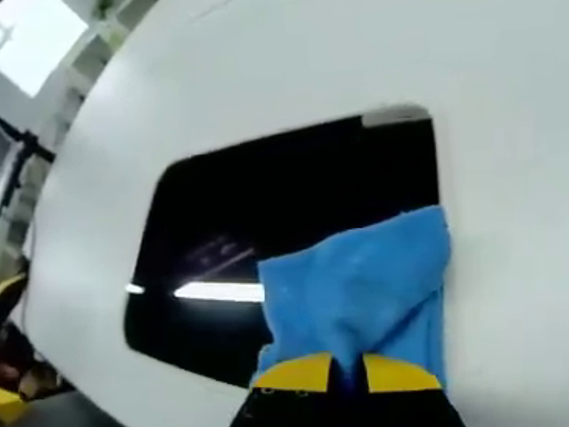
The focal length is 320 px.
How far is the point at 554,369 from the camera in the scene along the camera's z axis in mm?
84

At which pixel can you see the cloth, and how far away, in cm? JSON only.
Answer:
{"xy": [367, 280], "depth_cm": 11.0}

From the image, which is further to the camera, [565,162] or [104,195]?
[104,195]

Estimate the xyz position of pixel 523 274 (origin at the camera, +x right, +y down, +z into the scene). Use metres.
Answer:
(0.100, 0.027, 0.107)

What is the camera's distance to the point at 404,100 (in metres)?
0.178

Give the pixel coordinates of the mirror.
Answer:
(268, 234)

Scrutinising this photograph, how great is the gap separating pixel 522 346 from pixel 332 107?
179mm

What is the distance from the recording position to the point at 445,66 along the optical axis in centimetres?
17.1

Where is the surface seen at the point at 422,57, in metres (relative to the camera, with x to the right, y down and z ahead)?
(0.090, -0.107, 0.185)

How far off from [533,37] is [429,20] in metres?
0.082

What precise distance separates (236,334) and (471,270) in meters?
0.125

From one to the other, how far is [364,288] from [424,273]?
0.073ft

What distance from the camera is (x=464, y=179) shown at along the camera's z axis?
5.45 inches

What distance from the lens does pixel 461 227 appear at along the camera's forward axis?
0.131 meters

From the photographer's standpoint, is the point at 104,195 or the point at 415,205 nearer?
the point at 415,205

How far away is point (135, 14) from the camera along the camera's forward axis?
302.5cm

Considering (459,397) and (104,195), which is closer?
(459,397)

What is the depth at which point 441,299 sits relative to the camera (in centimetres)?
11.5

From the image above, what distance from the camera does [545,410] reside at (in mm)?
78
